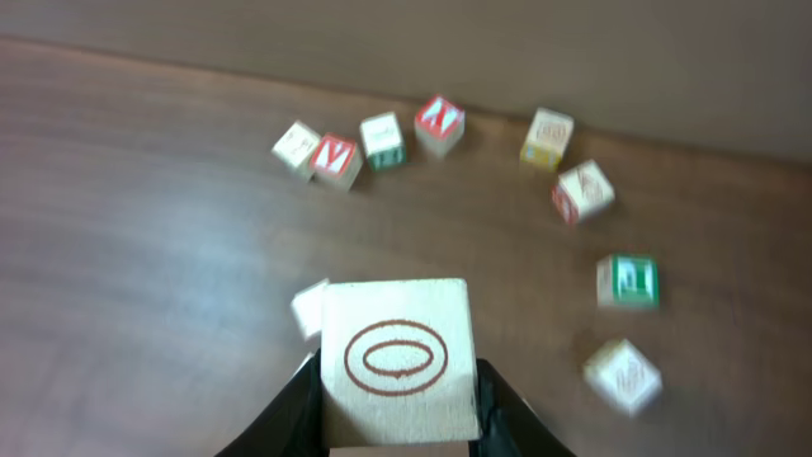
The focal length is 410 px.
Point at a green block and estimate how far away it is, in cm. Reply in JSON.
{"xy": [390, 158], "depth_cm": 34.0}
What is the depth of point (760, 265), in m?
0.301
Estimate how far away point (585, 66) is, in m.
0.286
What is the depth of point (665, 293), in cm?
30.2
